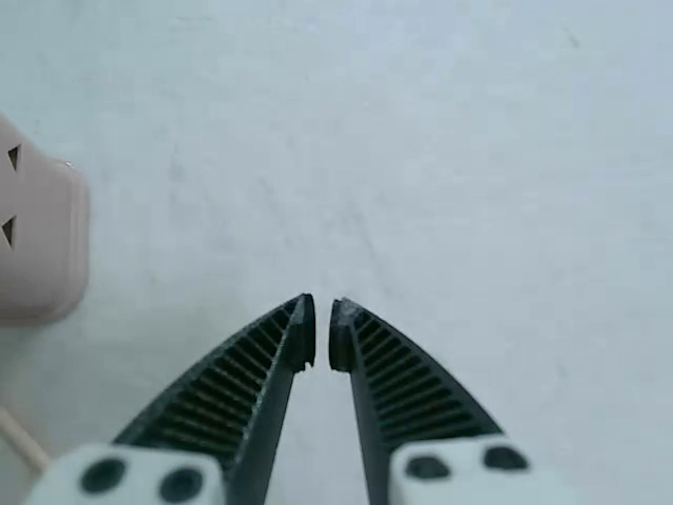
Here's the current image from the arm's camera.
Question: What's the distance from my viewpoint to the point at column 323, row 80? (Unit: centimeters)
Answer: Roughly 22.4 centimeters.

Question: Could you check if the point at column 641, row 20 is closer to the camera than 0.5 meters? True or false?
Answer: True.

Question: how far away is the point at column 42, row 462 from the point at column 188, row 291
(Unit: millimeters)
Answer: Roughly 82 millimeters.

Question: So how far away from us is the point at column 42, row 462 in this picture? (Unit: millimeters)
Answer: Roughly 180 millimeters.

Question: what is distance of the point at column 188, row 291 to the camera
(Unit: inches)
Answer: Roughly 7.8 inches.

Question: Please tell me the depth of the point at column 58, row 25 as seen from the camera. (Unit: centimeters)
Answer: Roughly 23.2 centimeters.

